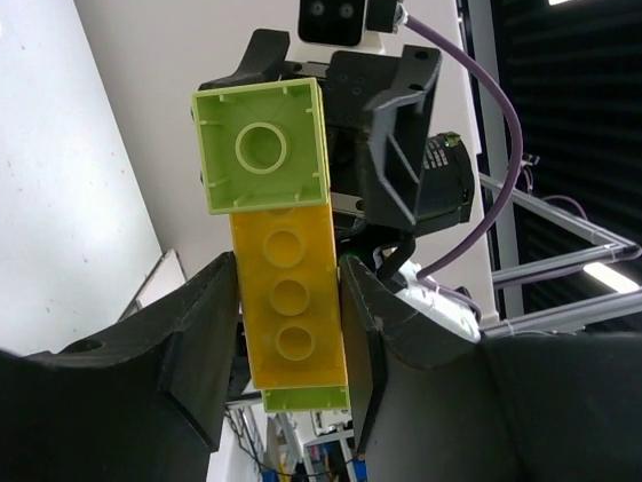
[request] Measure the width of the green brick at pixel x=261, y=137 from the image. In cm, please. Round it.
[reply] roughly 3 cm
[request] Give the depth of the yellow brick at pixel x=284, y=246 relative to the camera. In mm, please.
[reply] roughly 141 mm
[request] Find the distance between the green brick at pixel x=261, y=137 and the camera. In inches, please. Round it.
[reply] roughly 5 in
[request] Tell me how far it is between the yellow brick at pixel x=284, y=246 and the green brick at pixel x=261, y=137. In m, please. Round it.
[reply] roughly 0.03 m
